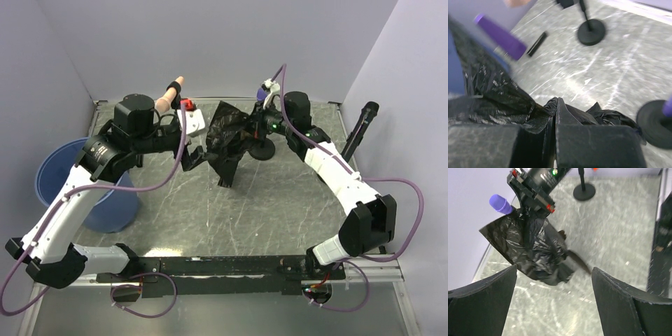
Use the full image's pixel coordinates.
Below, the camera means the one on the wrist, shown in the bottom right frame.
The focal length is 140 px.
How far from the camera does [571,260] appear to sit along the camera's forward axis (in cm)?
57.1

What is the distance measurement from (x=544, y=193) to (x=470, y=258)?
58.9 centimetres

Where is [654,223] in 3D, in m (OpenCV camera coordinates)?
(0.377, -0.118, 0.535)

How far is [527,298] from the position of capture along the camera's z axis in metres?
0.563

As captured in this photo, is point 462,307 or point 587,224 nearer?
point 462,307

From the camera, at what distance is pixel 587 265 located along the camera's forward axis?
1.794ft

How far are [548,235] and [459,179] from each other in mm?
529

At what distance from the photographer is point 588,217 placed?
0.625m

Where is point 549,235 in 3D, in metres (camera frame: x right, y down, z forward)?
(-0.019, -0.032, 0.260)

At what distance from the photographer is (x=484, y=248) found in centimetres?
72.2

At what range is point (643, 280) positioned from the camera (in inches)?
18.70

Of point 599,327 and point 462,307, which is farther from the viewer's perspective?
point 599,327

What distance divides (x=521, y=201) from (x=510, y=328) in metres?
0.498

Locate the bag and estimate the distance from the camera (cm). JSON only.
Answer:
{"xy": [532, 252], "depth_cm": 25.9}

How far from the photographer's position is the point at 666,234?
498 millimetres

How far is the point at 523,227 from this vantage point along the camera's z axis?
27.0cm

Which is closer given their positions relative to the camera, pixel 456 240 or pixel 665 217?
pixel 665 217

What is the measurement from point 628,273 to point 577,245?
0.224 m
